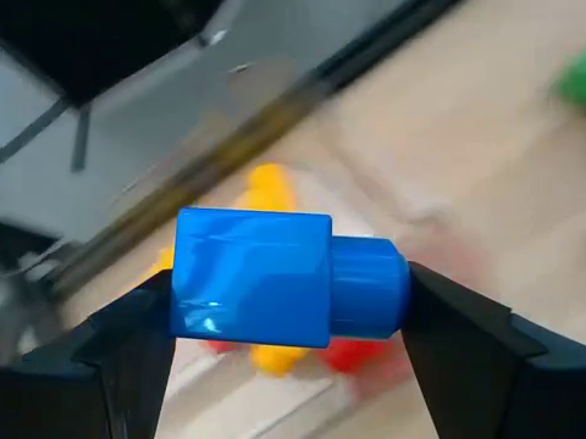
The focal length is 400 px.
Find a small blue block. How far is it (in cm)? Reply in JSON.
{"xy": [252, 273], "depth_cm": 9.3}
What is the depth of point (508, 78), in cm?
26.8
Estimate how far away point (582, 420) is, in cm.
4.7
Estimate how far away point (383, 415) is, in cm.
24.2
